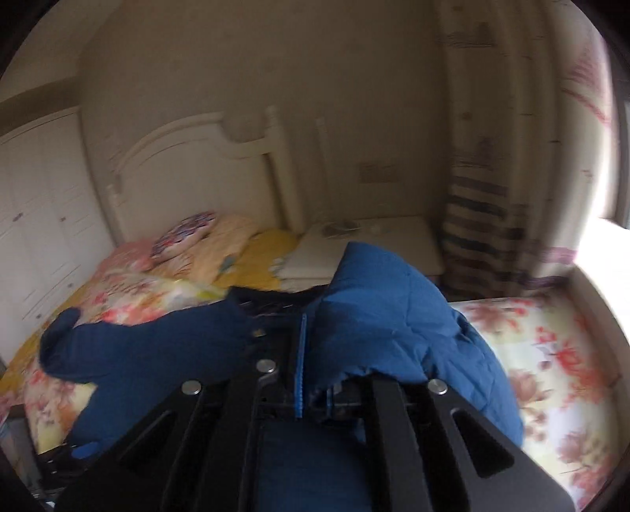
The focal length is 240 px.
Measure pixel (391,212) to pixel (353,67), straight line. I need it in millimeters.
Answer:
660 mm
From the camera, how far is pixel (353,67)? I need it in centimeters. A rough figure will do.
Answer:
74 cm
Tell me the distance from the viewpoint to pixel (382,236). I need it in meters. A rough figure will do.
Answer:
0.90 m
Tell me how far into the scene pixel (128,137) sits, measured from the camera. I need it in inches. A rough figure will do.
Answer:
45 in
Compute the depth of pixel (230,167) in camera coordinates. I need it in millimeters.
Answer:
1067 mm
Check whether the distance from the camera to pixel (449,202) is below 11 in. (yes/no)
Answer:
no
